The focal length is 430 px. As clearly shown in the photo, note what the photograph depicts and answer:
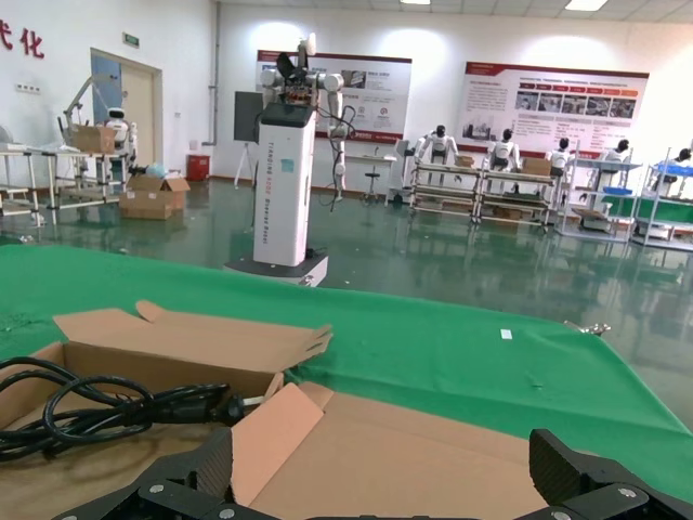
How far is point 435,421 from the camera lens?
17.71 inches

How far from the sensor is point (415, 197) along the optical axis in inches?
243.16

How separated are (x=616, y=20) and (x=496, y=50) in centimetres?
155.7

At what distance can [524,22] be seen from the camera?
585.8 centimetres

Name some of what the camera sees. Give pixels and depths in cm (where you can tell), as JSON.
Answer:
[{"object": "raised lid", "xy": [433, 456], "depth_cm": 39.4}, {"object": "black cord", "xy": [109, 412]}]

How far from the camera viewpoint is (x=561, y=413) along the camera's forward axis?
0.490m

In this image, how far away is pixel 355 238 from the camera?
14.846 ft

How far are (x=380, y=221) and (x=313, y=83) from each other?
3006 millimetres

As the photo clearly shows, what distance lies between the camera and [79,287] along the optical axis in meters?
0.738

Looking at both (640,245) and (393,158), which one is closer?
(640,245)

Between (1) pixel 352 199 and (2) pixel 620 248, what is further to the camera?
(1) pixel 352 199

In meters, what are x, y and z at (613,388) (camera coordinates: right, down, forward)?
(0.345, 0.164, 0.548)

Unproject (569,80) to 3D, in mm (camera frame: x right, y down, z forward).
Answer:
(3073, -2538, 5865)

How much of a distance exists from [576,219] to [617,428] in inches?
233.60

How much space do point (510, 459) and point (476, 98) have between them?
6557 mm

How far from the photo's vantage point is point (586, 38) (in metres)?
5.742

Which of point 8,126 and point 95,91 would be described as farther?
point 95,91

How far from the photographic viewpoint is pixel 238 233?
4.462m
